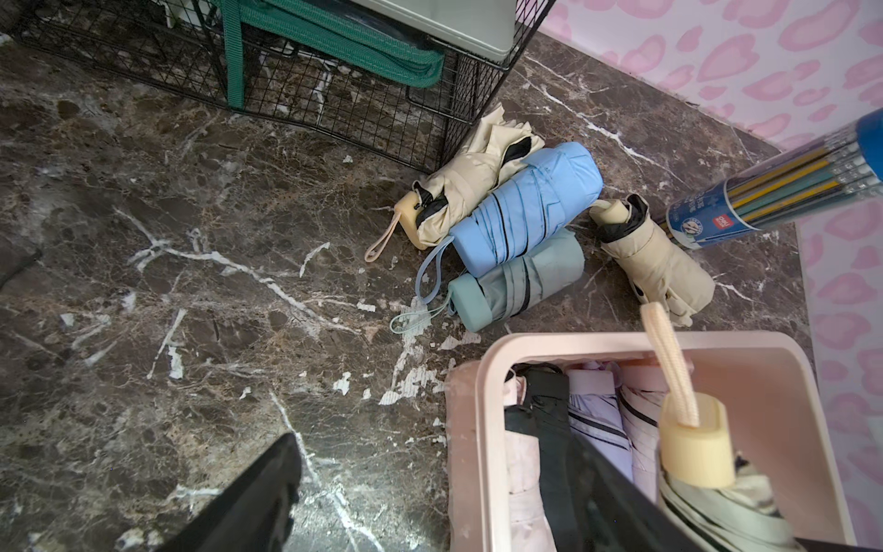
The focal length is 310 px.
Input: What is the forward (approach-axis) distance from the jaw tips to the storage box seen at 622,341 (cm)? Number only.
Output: 10.1
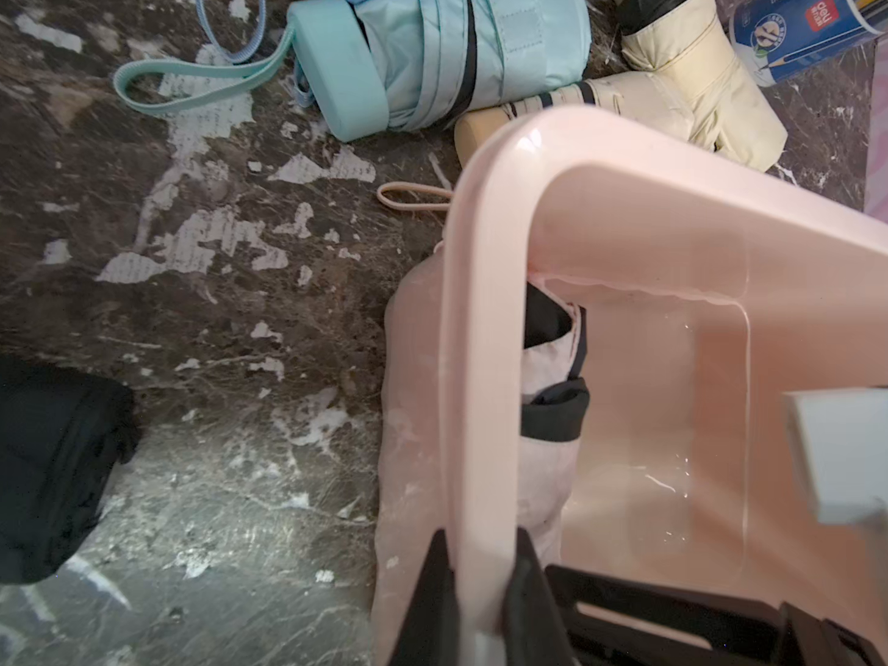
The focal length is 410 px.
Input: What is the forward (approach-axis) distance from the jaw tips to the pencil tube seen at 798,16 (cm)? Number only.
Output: 27.6
